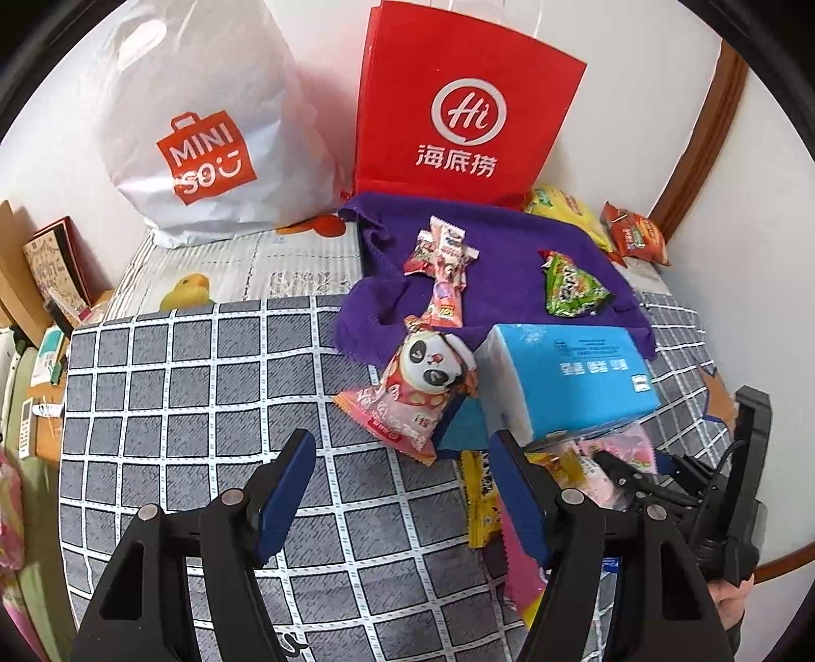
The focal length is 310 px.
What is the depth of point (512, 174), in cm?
32.5
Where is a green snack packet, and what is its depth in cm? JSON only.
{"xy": [575, 293], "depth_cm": 29.1}
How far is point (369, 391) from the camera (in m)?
0.22
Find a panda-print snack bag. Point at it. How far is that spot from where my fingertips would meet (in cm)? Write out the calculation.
Where the fingertips would meet: pixel (401, 435), depth ≈ 13.1 cm
Panda-print snack bag: pixel (431, 366), depth ≈ 17.9 cm
Ahead = object depth − fingertip depth = 17.9 − 13.1 = 4.8 cm
Right of the fingertips ≈ 1.7 cm
Down from the fingertips ≈ -2.8 cm
Straight-line distance = √(ahead² + right² + down²) = √(4.8² + 1.7² + (-2.8)²) = 5.8 cm
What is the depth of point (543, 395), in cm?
18.5
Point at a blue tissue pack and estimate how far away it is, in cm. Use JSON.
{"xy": [553, 382], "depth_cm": 19.1}
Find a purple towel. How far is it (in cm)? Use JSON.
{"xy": [505, 281], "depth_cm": 32.6}
